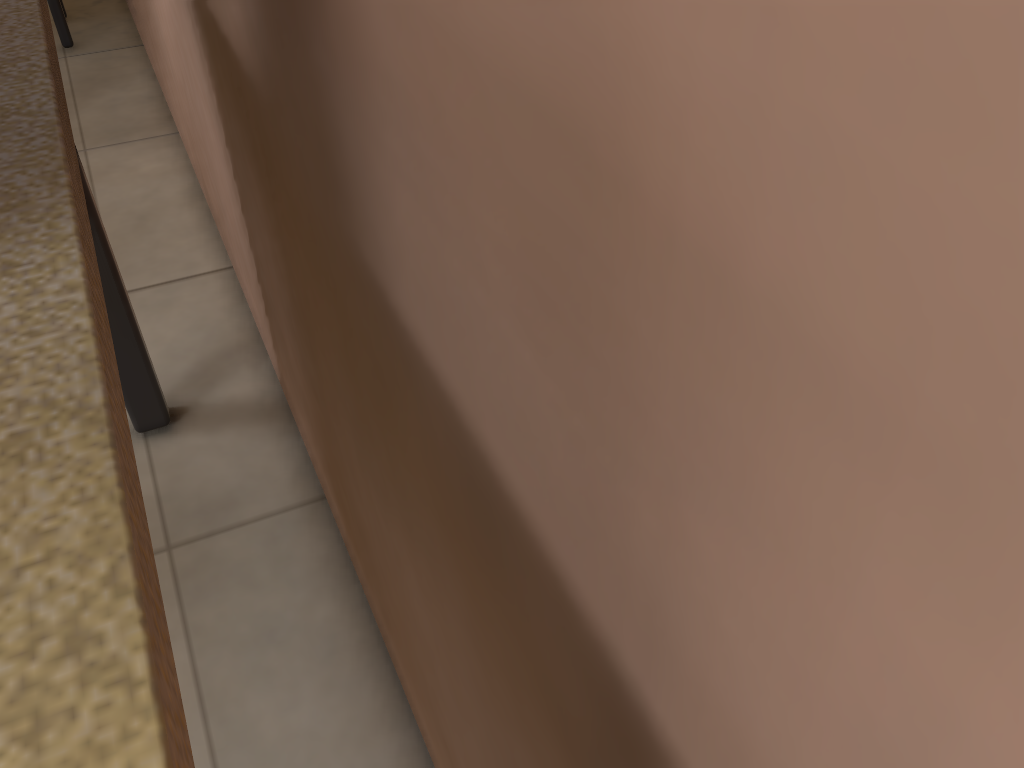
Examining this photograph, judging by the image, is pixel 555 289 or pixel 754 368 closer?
pixel 754 368

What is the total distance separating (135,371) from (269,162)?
556mm

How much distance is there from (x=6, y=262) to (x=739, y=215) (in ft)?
0.837

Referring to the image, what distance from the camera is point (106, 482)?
0.225 m

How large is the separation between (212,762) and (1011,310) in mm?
938

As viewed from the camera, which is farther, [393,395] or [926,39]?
[393,395]

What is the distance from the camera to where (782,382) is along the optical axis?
0.550 ft

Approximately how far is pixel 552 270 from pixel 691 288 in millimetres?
72

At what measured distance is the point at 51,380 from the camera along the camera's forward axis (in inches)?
10.05

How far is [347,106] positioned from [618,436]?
26.0 centimetres

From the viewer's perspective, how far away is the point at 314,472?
119.0 centimetres

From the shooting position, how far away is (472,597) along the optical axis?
484mm

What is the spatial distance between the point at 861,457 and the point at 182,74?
4.720 ft

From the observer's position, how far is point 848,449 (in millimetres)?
155

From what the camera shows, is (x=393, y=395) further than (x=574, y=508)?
Yes

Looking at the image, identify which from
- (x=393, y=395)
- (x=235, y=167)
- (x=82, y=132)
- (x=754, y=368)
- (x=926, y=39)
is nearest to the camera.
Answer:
(x=926, y=39)

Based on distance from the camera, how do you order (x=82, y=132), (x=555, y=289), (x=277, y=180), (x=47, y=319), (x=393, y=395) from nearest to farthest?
(x=555, y=289) < (x=47, y=319) < (x=393, y=395) < (x=277, y=180) < (x=82, y=132)

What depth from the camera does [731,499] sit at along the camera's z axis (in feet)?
0.647

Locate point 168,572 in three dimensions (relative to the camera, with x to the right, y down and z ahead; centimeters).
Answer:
(-41.3, 22.7, 106.7)

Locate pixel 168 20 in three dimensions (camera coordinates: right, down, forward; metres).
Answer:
(-0.514, -0.544, 1.328)

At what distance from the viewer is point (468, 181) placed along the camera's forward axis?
11.74 inches

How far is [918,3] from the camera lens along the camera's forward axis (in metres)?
0.116

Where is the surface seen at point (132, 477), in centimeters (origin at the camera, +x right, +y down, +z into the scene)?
(-10.6, 2.6, 24.8)
